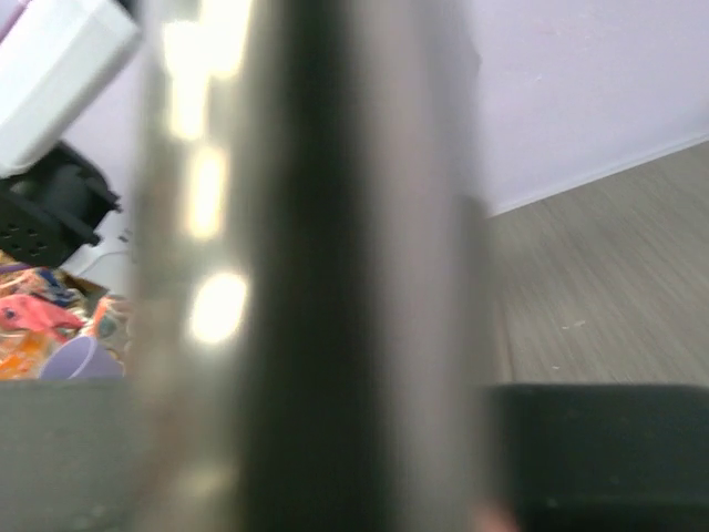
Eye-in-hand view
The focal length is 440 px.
is the camera less than 20 cm away from the surface at (x=145, y=29)
(yes/no)
=> No
is the camera less than 60 cm away from the surface at (x=37, y=44)
(yes/no)
=> Yes
is the camera less than 100 cm away from the surface at (x=98, y=147)
(yes/no)
=> Yes
is the camera less than 2 cm away from the surface at (x=37, y=478)
(yes/no)
=> No
is the camera less than 30 cm away from the surface at (x=569, y=62)
(yes/no)
=> No
is the camera less than 19 cm away from the surface at (x=95, y=70)
(yes/no)
=> No
